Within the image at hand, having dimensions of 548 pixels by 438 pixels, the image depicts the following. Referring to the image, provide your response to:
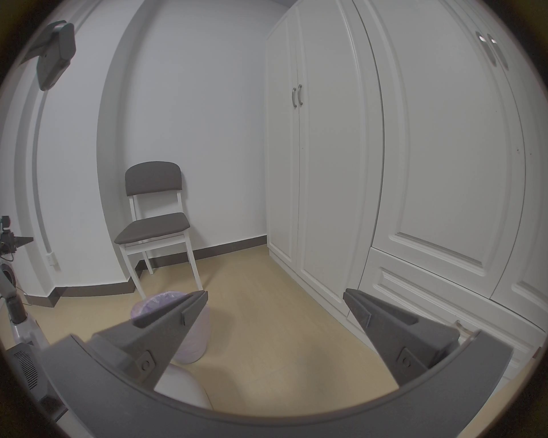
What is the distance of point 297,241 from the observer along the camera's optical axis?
80.5 centimetres

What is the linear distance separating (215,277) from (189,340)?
614 mm

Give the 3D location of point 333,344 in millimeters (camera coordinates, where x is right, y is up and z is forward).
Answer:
(256, -534, 487)

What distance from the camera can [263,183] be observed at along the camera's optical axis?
1.25m

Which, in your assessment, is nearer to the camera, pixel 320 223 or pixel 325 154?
pixel 325 154

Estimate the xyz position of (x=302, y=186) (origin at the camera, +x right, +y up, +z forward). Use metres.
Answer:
(0.137, 0.158, 0.695)

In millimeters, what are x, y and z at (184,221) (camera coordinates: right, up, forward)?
(-484, -11, 728)

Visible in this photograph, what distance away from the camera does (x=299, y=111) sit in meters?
0.60

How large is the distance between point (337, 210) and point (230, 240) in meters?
0.97

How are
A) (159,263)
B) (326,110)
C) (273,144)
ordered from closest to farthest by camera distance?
(326,110), (273,144), (159,263)

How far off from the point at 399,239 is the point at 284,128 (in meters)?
0.74

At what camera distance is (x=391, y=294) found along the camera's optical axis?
356 mm

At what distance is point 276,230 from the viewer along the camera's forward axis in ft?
3.32

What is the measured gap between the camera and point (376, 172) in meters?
0.37

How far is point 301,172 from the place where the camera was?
0.68 m

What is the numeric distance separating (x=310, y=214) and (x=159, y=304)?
0.75 meters

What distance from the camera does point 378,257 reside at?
396 millimetres

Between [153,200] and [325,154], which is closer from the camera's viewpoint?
[325,154]

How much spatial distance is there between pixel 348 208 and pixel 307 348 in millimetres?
587

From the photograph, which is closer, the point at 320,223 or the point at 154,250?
the point at 320,223

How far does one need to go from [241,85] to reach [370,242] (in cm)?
137.2

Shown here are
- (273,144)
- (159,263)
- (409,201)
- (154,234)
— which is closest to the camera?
(409,201)

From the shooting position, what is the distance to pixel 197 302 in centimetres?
7.5
